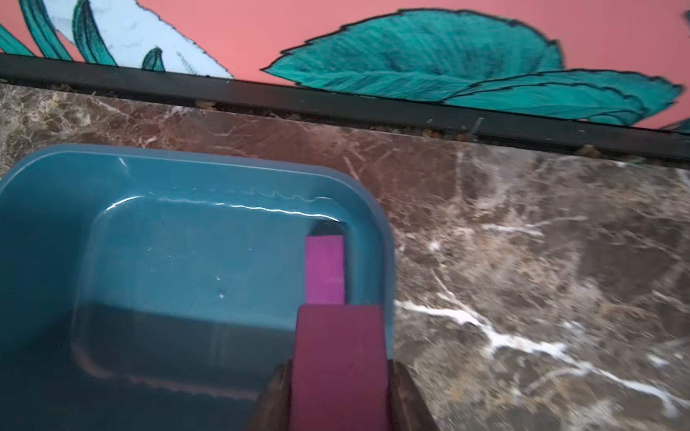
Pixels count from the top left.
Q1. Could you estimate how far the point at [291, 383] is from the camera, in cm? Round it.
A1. 8 cm or so.

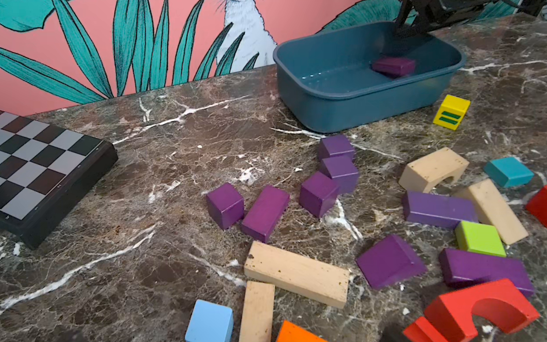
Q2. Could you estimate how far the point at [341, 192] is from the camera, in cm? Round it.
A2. 35 cm or so.

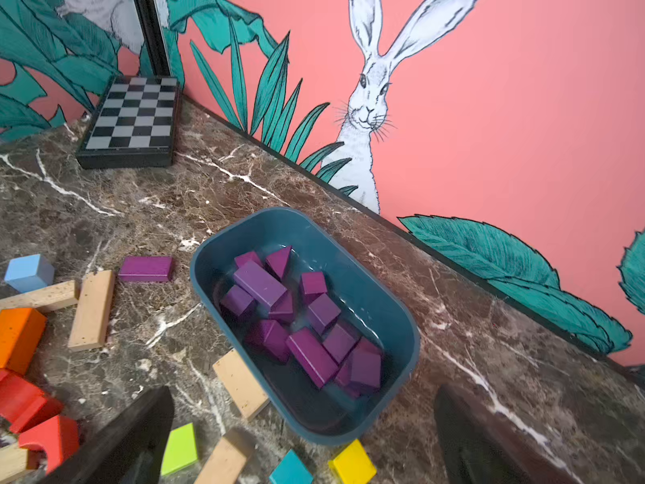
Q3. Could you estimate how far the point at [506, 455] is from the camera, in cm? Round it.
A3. 7 cm or so.

